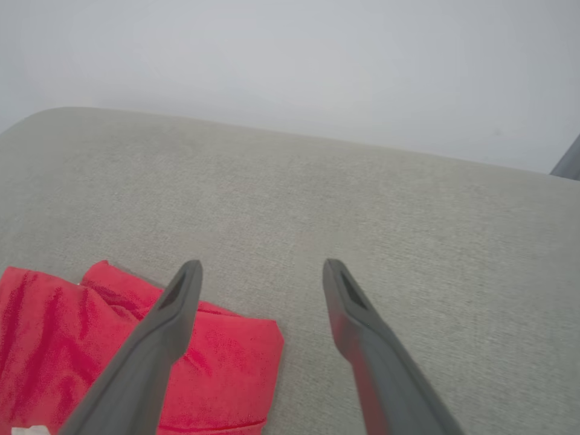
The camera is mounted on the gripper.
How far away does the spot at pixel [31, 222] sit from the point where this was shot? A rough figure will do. That's 34 cm.
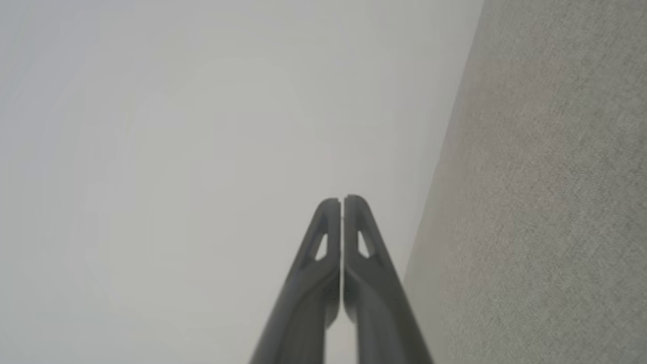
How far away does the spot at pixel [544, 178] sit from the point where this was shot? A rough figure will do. That's 22 cm.
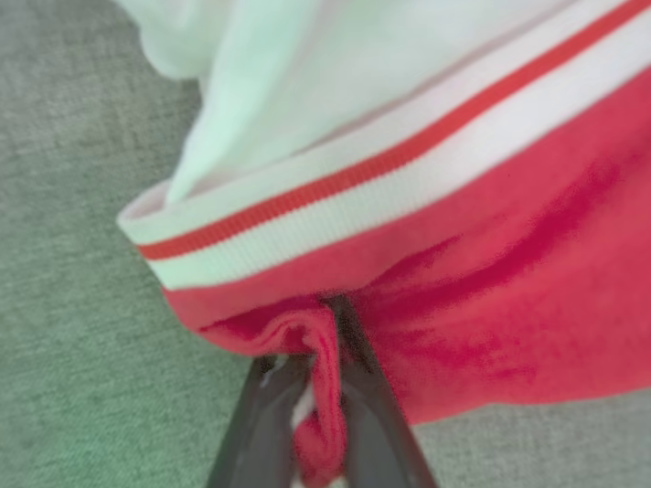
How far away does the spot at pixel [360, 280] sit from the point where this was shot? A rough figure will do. That's 9 cm.
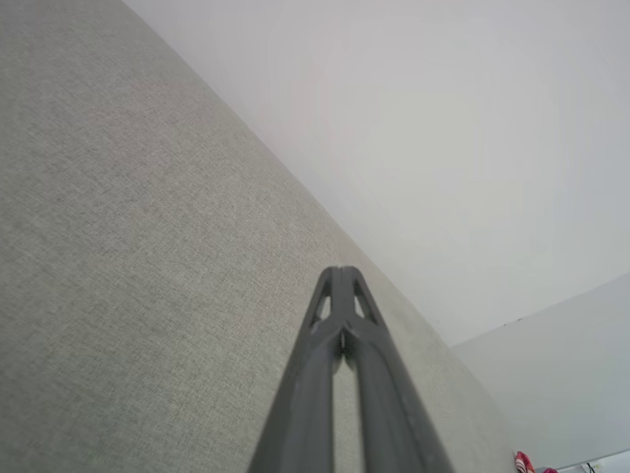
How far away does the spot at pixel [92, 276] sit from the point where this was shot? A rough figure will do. That's 17 cm.
